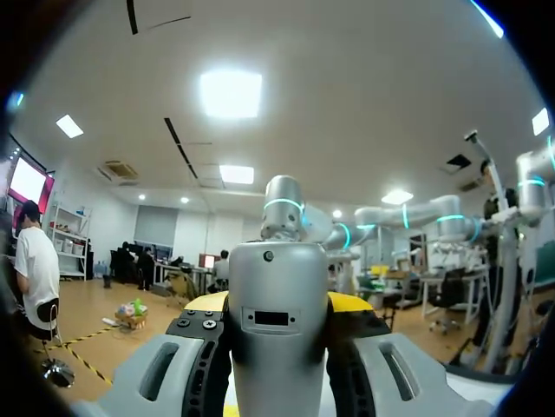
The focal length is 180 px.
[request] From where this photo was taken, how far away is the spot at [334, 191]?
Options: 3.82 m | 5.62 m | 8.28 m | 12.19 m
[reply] 3.82 m
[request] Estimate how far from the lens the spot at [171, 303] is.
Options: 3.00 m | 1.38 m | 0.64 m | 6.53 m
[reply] 3.00 m
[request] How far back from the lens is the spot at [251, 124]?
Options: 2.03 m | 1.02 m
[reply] 2.03 m
